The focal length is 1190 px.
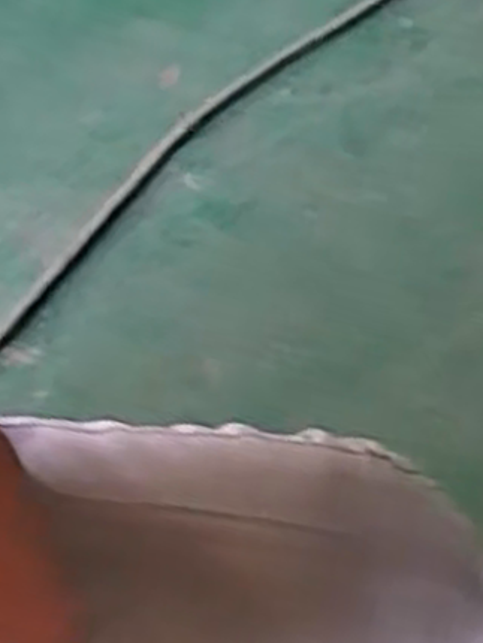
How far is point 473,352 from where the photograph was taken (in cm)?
100.3

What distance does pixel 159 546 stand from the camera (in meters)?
0.41

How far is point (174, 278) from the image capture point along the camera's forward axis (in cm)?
102.8

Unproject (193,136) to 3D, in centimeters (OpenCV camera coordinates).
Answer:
(-4.1, -16.2, 107.7)

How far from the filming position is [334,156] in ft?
3.55

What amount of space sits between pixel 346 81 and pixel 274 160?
0.11m

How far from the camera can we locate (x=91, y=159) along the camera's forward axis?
106.9 cm

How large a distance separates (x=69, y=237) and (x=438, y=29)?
41.8cm

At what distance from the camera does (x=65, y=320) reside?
1004 millimetres

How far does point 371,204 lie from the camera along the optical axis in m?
1.06

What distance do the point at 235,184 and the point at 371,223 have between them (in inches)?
4.89

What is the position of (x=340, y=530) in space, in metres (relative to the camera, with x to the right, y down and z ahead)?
(0.034, 0.072, 0.403)

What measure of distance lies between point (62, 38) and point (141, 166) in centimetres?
16.0

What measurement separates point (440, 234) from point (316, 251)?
11.0 centimetres

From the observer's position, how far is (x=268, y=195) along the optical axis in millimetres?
1060

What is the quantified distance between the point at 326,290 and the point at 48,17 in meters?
0.38

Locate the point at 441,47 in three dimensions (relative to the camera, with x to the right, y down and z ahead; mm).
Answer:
(193, -261, 1161)

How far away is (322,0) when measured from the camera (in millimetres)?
1203
